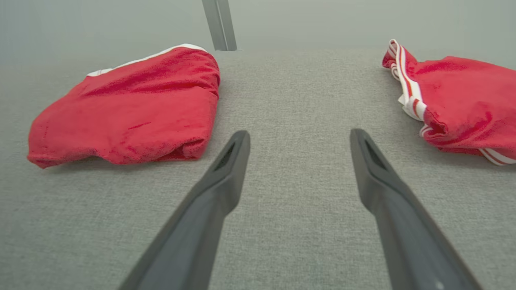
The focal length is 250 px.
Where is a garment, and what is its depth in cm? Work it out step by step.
Pixel: (134, 116)
Edges: (42, 111), (217, 99)
Size in pixels = √((217 - 42)² + (111 - 99)²) = 175 px
Real size ≈ 16.9 cm
Distance = focal length × real size / size in pixels = 250 × 16.9 / 175 = 24.1 cm
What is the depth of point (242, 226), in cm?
18.3
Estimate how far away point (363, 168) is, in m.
0.09
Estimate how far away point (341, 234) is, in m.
0.18
